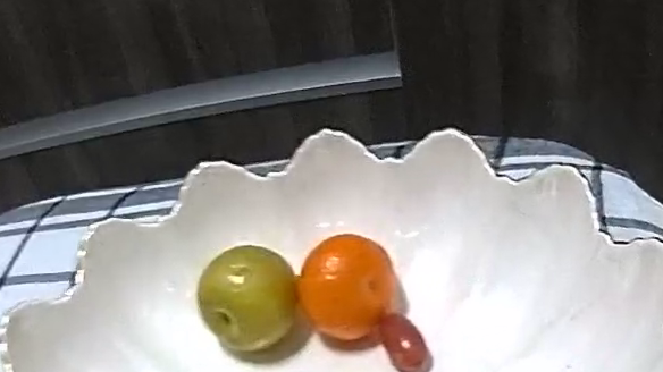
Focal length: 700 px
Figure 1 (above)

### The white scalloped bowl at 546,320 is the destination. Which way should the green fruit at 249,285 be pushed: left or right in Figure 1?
right

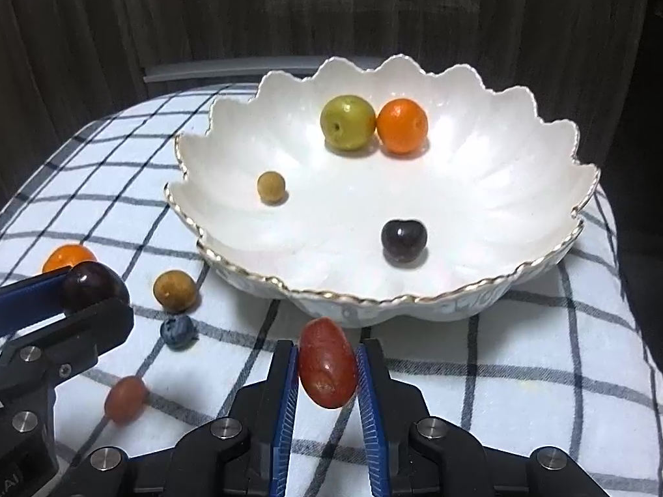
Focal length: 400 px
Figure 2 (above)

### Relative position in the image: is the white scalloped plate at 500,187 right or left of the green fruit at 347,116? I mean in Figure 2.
right

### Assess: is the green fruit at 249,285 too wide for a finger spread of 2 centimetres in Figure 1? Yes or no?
yes

